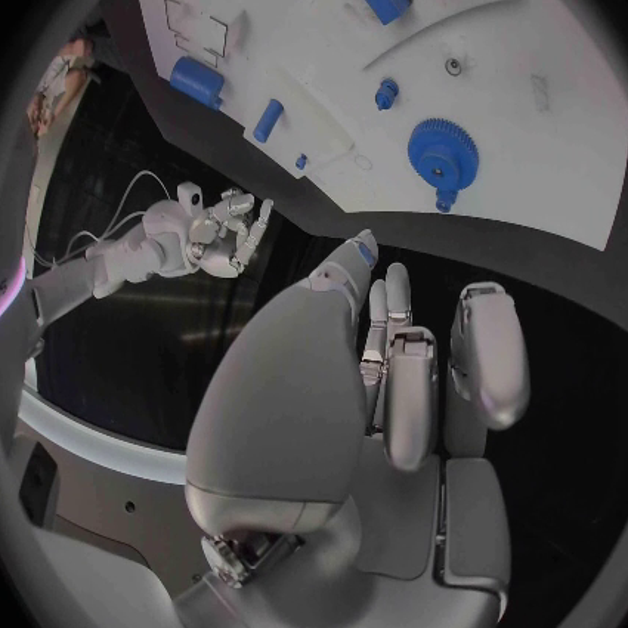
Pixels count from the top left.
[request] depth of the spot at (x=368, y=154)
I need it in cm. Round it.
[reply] About 20 cm from the camera.
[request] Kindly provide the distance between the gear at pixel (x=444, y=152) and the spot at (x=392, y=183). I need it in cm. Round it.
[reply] 12 cm
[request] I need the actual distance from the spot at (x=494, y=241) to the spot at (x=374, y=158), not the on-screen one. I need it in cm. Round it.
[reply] About 18 cm apart.
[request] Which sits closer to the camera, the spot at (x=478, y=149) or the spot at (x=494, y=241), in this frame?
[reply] The spot at (x=478, y=149) is nearer the lens.
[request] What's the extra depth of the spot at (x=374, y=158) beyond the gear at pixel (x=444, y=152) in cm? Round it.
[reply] Roughly 9 cm.
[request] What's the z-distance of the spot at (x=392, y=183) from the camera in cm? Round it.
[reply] Depth: 23 cm.
